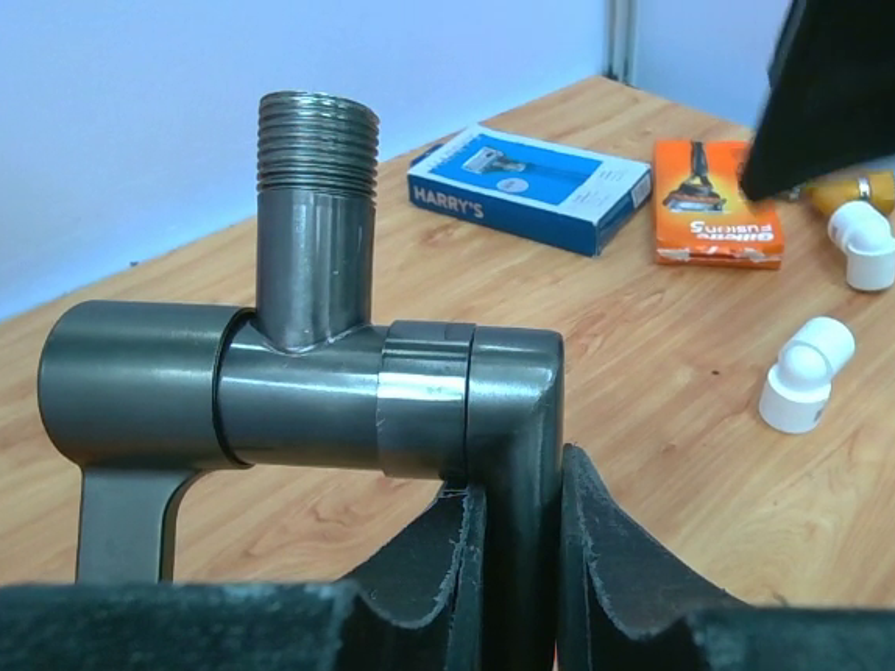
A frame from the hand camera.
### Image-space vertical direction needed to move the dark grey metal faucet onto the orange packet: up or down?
up

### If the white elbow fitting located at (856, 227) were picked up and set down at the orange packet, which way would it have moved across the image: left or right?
left

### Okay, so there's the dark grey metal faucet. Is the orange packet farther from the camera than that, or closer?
farther

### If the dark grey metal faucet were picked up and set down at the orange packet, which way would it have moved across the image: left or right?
right

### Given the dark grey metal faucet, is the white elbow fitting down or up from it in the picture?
up

